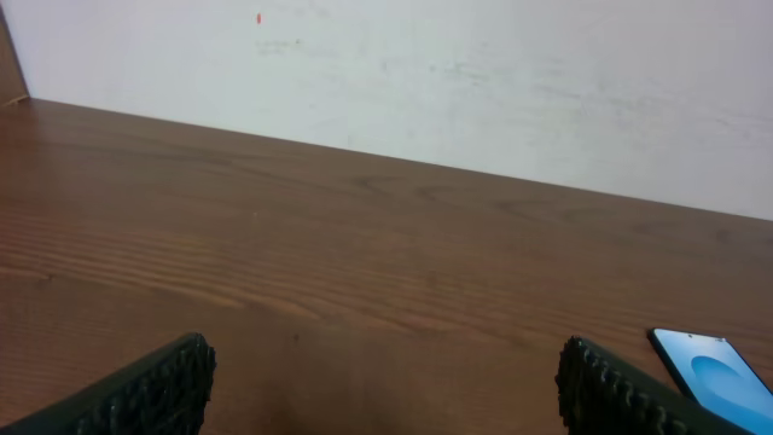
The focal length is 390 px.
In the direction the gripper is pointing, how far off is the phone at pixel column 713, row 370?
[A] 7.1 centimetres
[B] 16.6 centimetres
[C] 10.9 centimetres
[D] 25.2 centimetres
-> [B] 16.6 centimetres
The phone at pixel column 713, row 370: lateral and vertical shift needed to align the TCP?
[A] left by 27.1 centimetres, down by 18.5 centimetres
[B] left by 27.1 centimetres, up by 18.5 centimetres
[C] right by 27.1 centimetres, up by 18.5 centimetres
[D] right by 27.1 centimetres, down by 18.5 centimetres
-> [D] right by 27.1 centimetres, down by 18.5 centimetres
